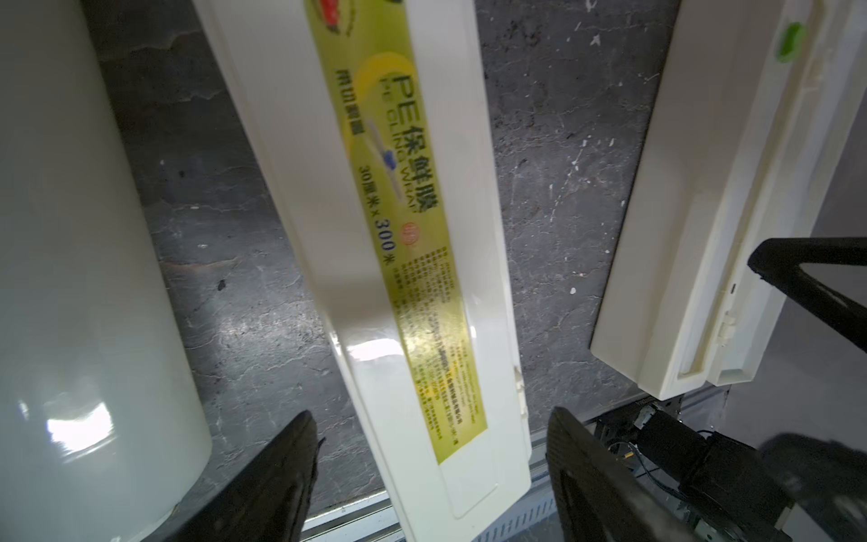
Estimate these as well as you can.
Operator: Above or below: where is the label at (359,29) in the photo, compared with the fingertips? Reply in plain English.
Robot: The label at (359,29) appears above the fingertips in the photo.
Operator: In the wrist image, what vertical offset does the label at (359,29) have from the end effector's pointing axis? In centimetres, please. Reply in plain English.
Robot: It's 10.4 centimeters up.
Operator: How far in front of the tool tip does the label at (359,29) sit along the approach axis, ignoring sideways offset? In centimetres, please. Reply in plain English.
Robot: Around 4.4 centimeters forward.
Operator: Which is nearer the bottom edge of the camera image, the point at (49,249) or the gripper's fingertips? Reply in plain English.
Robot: The gripper's fingertips are closer to the bottom edge than the point at (49,249).
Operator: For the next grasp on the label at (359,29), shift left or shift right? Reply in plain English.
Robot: Easy: left.
